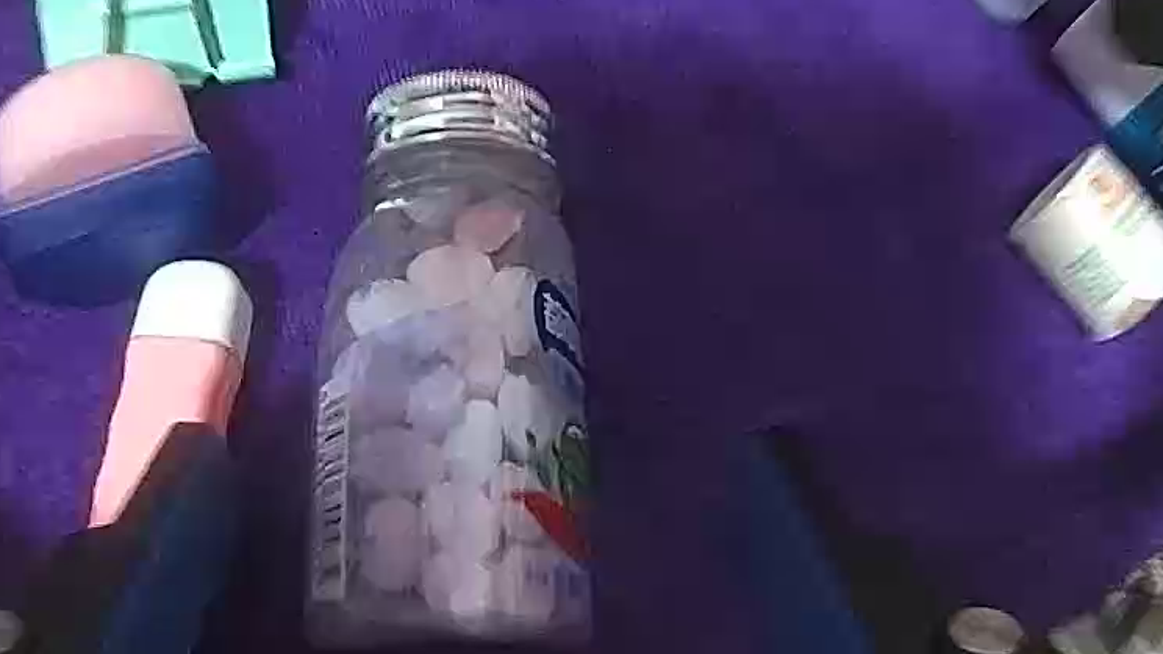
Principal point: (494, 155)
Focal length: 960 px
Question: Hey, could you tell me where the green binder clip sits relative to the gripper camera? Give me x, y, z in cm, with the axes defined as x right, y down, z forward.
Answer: (-5.3, -3.3, 16.0)

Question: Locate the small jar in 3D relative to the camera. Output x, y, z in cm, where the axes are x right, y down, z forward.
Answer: (-0.4, 2.3, 11.6)

